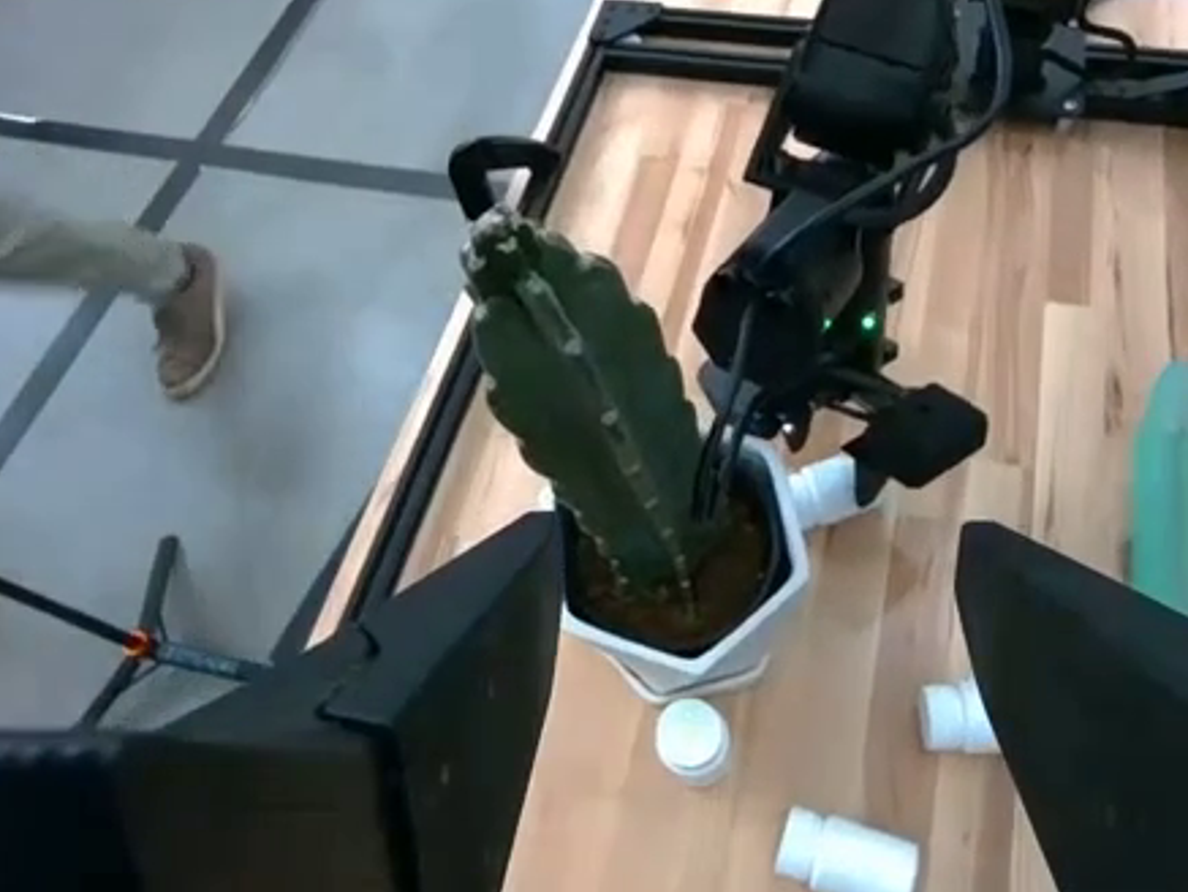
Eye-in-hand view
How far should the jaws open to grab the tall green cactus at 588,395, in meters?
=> 0.066m
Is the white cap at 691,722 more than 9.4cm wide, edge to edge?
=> no
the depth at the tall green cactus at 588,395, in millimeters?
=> 305mm
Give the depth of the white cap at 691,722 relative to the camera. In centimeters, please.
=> 46.7cm
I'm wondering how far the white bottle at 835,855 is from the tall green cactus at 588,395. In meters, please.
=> 0.306m
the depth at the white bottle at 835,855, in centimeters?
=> 46.1cm
